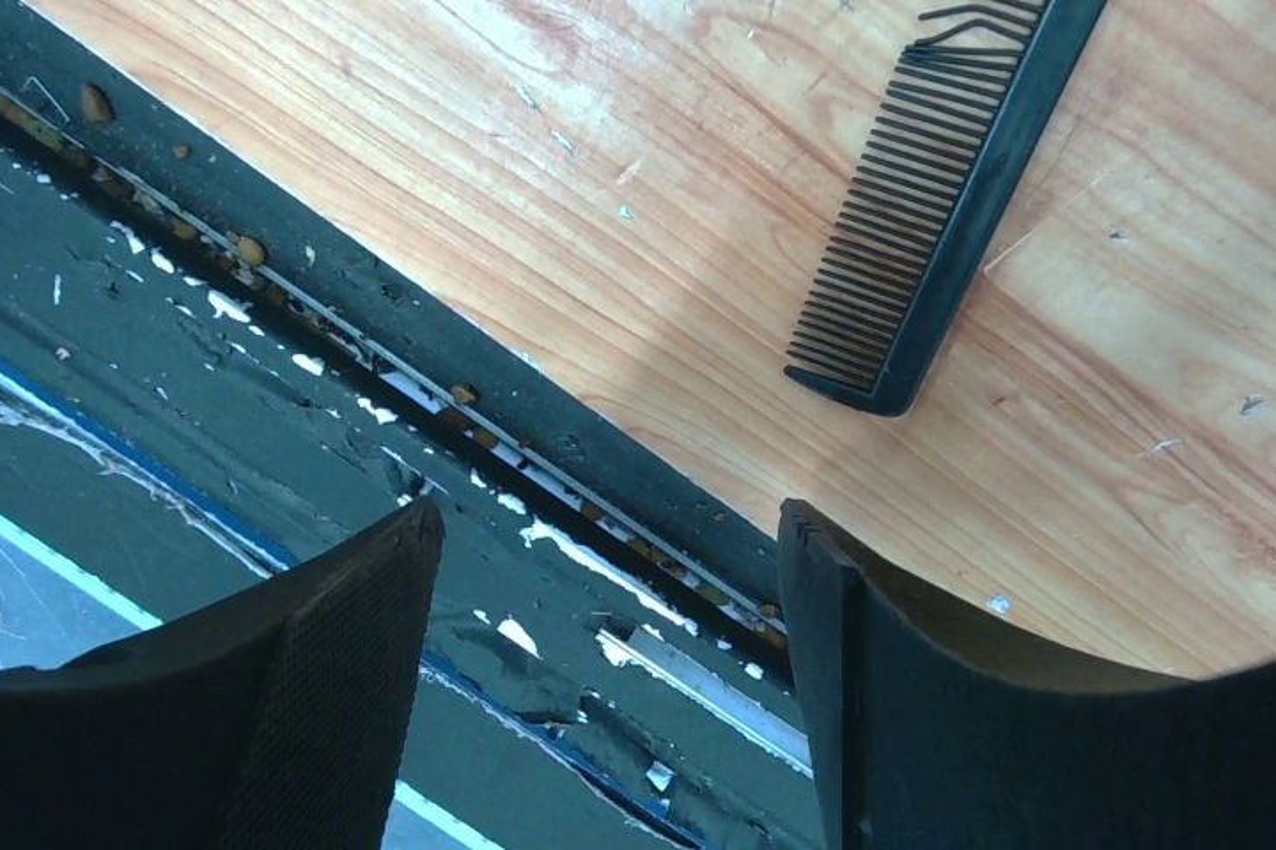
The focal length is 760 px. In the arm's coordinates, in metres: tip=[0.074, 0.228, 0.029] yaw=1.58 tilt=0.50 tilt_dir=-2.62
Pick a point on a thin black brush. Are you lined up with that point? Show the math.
Thin black brush: at (975, 96)
Going straight down, the gripper lands at: (640, 470)
Offset right in the picture ≈ 0.056 m
Offset up in the picture ≈ 0.076 m
Picture right, in the arm's axes = (cos(yaw), sin(yaw)) = (cos(1.58), sin(1.58)) = (-0.009, 1.000)
Picture up, in the arm's axes = (-sin(yaw), cos(yaw)) = (-1.000, -0.009)
Move = offset right × picture right + offset up × picture up = 0.056 × (-0.009, 1.000) + 0.076 × (-1.000, -0.009) = (-0.077, 0.055) m
Target = tip + move = (0.074, 0.228) + (-0.077, 0.055) = (-0.003, 0.283) m
Distance to move = √((-0.077)² + 0.055²) = 0.095 m
Lined up (within 0.02 m)? 0.095 ≥ 0.02, so no
